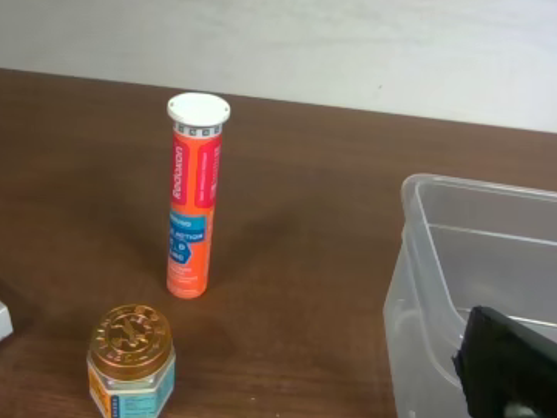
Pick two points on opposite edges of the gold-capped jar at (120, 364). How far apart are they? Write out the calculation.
True span ≈ 4.2 cm
Edge pixels: (87, 364), (173, 364)
Span in pixels = 173 - 87 = 86 px
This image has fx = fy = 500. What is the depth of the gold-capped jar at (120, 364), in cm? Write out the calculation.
Depth = focal length · true span / span in pixels = 500 · 4.2 / 86 = 24.4 cm
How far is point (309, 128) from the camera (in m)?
0.572
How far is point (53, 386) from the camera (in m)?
0.271
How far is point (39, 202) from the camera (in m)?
0.410
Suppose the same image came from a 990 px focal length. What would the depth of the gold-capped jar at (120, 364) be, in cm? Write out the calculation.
Depth = focal length · true span / span in pixels = 990 · 4.2 / 86 = 48.3 cm
